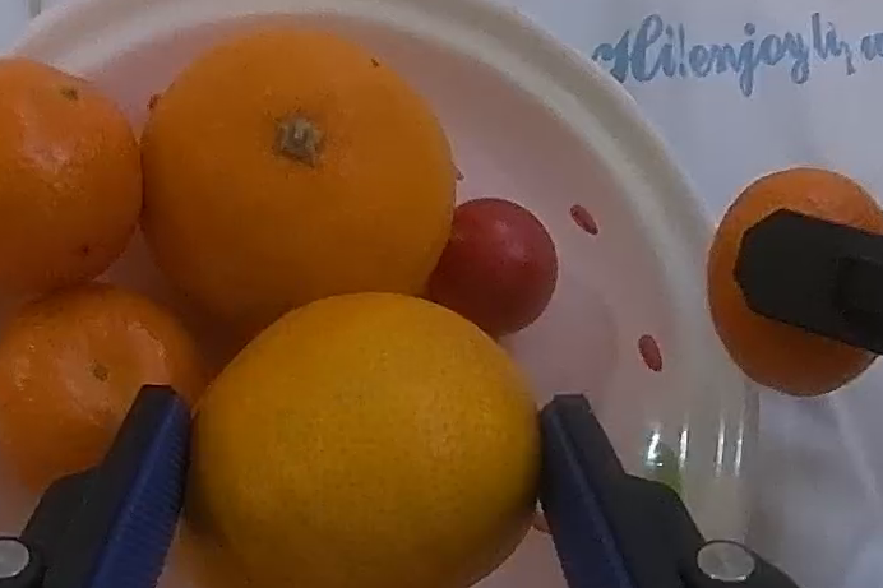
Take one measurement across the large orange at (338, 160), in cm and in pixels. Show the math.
Real size ≈ 5.8 cm
Edges: (145, 202), (446, 138)
Size in the image = √((446 - 145)² + (202 - 138)²) = 308 px
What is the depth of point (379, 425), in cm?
9.9
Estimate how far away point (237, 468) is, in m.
0.10
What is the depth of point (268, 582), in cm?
9.7
